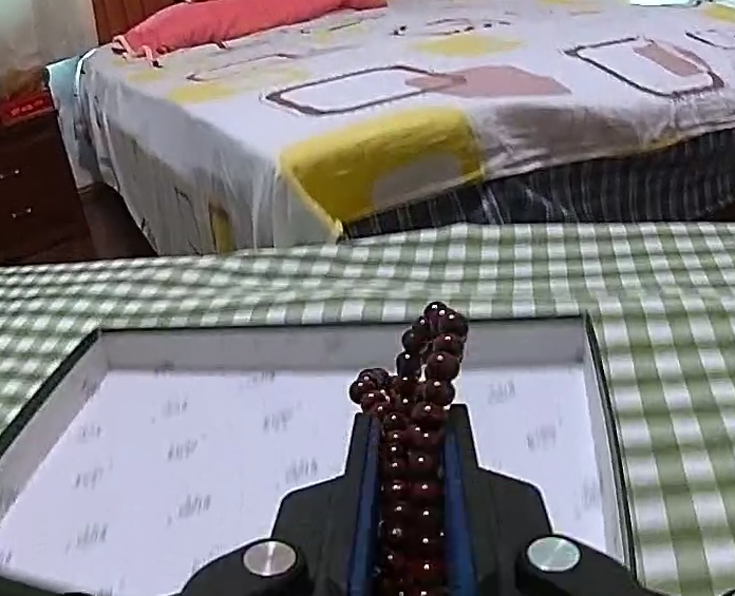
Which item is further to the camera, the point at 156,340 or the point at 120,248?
the point at 120,248

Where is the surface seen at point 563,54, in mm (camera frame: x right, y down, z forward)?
(314, -394, 960)

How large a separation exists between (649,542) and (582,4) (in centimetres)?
165.7

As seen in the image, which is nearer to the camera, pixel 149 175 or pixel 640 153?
pixel 640 153

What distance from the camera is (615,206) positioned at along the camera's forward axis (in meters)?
0.828

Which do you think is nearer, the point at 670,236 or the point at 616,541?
the point at 616,541

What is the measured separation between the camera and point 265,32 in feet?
6.560

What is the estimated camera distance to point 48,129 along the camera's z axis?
6.501 ft

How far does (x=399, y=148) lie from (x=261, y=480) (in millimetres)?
410

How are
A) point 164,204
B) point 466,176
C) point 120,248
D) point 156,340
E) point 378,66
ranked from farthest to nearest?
1. point 120,248
2. point 164,204
3. point 378,66
4. point 466,176
5. point 156,340

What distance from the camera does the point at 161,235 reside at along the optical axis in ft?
4.298

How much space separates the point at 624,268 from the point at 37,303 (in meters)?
0.522

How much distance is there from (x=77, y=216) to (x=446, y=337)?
2.297 meters

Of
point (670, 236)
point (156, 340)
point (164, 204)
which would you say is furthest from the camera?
point (164, 204)

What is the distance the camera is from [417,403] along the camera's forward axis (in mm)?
124

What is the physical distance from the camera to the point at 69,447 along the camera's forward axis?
369 millimetres

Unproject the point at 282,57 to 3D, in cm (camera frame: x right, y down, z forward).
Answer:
(-18.8, -51.7, 132.4)

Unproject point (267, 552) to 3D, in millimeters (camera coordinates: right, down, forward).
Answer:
(-13, 33, 80)

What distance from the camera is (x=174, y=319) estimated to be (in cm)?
49.2

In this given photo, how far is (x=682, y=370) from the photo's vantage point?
0.347 m

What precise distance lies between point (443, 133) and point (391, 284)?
0.218 meters

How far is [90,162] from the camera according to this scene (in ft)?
7.408

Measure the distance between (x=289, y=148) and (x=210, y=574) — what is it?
1.905 ft
